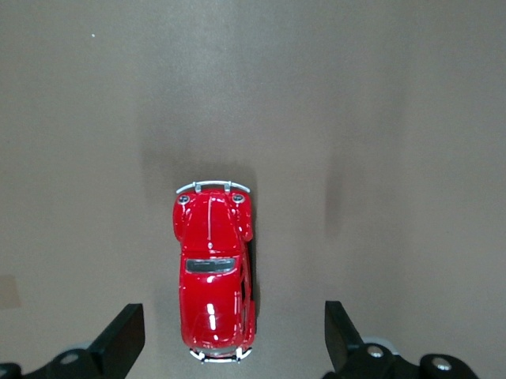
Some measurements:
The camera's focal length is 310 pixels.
**Question:** Which way and how far, horizontally and vertically, to line the fingers up with the car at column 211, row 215?
**Answer:** Left: 0.014 m; up: 0.050 m

**Question:** Tell me how much farther the gripper must advance to line up with the car.
**Answer:** 0.008 m

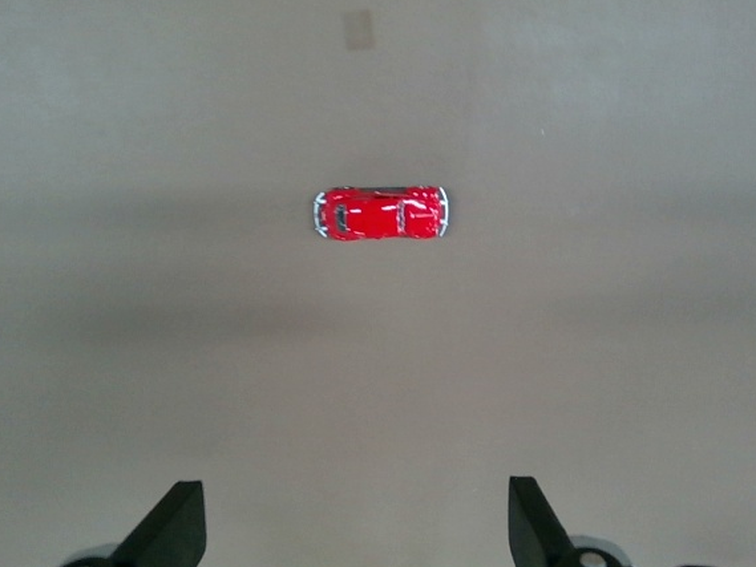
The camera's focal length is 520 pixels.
**Question:** Which way and how far, horizontally and vertically, to line the fingers up with the car?
**Answer:** Left: 0.025 m; up: 0.105 m

**Question:** Tell me how much farther the gripper must advance to line up with the car.
**Answer:** 0.287 m

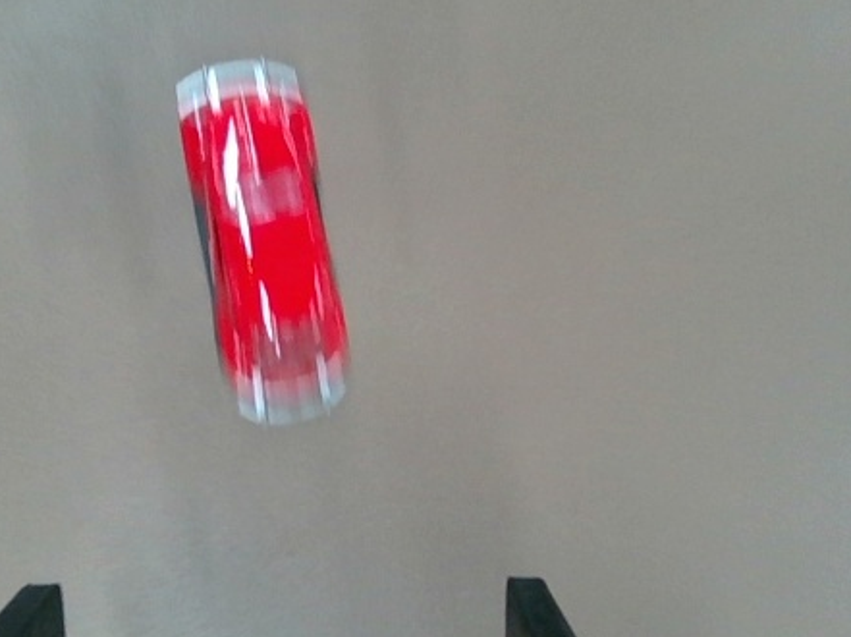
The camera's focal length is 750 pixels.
**Question:** Which way and how far, horizontally and vertically, to line the fingers up with the car?
**Answer:** Left: 0.017 m; up: 0.111 m

**Question:** Tell me how much farther the gripper must advance to line up with the car.
**Answer:** 0.068 m

